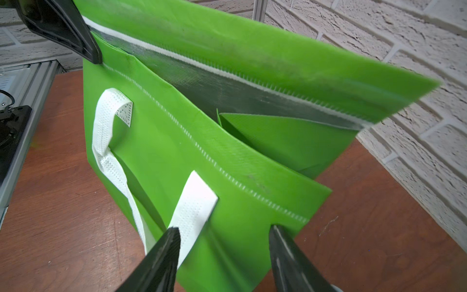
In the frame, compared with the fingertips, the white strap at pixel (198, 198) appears higher.
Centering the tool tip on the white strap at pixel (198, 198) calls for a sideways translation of 20 mm to the left.
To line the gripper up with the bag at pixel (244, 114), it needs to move 10 mm to the right.
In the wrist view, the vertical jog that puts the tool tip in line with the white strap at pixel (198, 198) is 4 mm up.
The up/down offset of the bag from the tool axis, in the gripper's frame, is 60 mm up.
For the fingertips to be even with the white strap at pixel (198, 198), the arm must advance 24 mm.
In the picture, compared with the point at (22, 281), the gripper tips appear higher.
